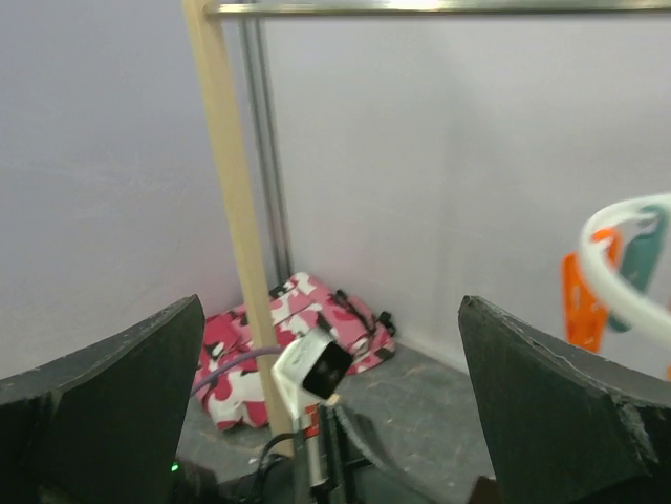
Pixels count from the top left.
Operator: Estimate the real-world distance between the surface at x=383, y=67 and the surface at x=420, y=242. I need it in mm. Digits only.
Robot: 268
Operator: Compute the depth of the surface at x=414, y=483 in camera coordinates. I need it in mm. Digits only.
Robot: 270
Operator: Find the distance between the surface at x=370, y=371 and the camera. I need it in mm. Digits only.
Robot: 759
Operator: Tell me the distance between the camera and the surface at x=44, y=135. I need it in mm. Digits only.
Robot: 550
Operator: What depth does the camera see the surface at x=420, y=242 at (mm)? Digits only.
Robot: 726
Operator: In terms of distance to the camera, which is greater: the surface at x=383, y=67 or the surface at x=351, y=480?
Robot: surface at x=383, y=67
